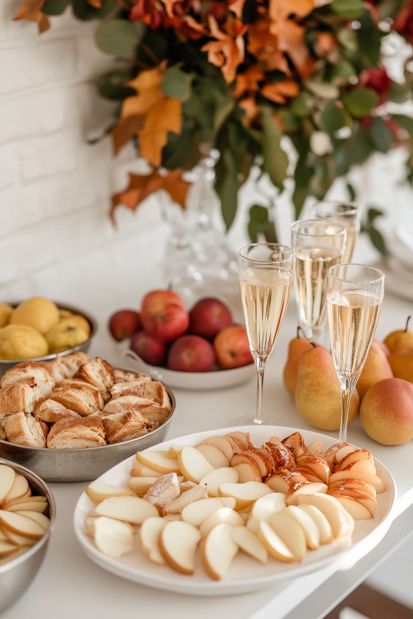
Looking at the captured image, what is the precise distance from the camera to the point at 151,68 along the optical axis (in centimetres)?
127

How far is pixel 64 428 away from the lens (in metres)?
0.78

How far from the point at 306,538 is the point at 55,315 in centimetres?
61

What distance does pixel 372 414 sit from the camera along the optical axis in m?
0.90

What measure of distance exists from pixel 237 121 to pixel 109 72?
255mm

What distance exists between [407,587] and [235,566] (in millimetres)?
655

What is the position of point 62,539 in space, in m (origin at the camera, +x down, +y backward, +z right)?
(0.25, -0.74, -0.16)

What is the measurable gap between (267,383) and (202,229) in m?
0.46

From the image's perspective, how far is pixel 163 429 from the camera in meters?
0.84

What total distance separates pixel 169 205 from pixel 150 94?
11.6 inches

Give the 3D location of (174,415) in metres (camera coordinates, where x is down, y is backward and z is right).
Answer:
(0.16, -1.00, -0.05)

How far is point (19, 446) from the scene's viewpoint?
771 mm

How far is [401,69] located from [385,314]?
0.99 m

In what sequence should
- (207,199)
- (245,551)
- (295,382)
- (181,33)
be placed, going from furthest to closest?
(207,199), (181,33), (295,382), (245,551)

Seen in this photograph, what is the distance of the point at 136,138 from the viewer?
136cm

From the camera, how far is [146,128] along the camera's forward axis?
3.95 feet

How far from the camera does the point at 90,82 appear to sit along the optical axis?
1.27m

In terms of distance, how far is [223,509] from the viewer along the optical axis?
2.23 feet

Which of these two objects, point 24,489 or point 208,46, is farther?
point 208,46

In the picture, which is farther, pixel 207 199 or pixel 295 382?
pixel 207 199

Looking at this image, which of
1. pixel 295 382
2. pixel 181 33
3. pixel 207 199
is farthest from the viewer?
pixel 207 199

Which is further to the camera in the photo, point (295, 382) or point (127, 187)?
point (127, 187)

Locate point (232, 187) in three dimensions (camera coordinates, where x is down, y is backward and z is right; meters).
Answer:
(-0.23, -1.24, 0.05)
